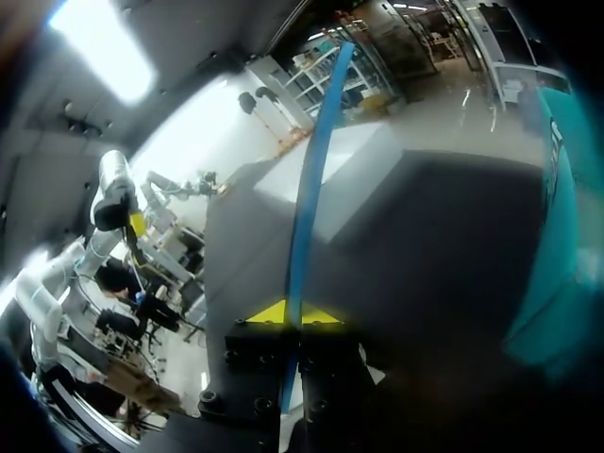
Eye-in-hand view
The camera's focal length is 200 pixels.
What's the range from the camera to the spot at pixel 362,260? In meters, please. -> 0.302 m
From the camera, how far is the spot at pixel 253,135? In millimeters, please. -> 4231 mm
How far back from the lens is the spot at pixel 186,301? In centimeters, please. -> 174.3 cm
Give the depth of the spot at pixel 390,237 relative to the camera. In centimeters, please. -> 29.4 cm
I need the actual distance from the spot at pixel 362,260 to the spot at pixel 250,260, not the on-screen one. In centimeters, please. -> 34.1 cm
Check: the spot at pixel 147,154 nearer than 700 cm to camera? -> yep
